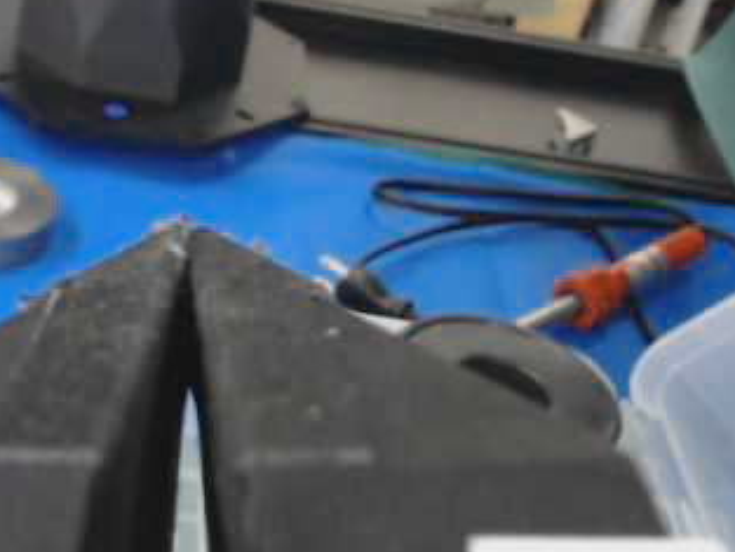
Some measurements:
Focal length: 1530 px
Report the depth value at point (456,193). Answer in m. Reply in plain English.
Point (456,193) sits 0.79 m from the camera.
From the camera's point of view, is point (5,546) or point (553,322) farther away? Reply in plain English.
Of the two, point (553,322) and point (5,546), the farther is point (553,322).
What's the straight distance from point (550,480) over to point (5,546)? Answer in m. Reply in plain English.
Measured in 3D, the distance from point (550,480) to point (5,546) is 0.03 m.
Tell me: point (550,480) or point (473,254), which is nearer the camera? Reply in plain English.
Between point (550,480) and point (473,254), the one more in the foreground is point (550,480).
